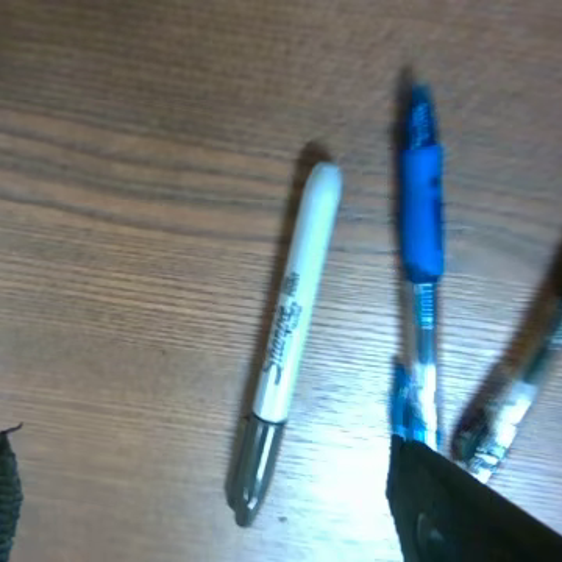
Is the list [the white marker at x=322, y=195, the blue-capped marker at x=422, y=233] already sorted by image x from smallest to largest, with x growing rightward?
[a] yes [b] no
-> [a]
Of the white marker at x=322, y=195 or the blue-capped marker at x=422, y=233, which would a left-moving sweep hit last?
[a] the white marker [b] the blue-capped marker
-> [a]
